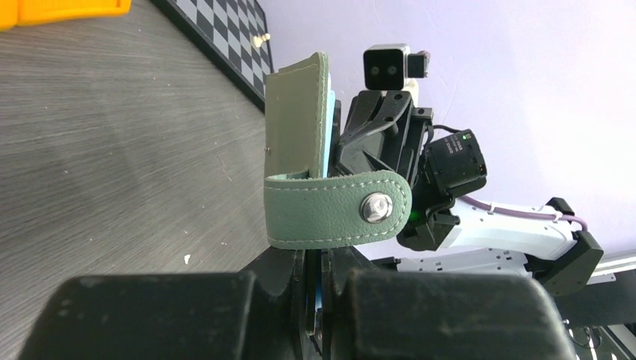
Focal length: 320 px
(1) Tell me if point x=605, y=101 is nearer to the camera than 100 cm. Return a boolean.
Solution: true
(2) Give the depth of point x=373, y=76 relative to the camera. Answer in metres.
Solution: Point x=373, y=76 sits about 0.328 m away.
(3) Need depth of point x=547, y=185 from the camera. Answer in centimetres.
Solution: It's roughly 75.6 cm from the lens.
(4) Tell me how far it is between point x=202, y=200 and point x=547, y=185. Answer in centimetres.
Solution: About 77.7 cm apart.
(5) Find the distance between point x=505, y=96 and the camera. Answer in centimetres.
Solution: Somewhere near 71.7 cm.
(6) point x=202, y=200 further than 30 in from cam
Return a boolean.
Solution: false
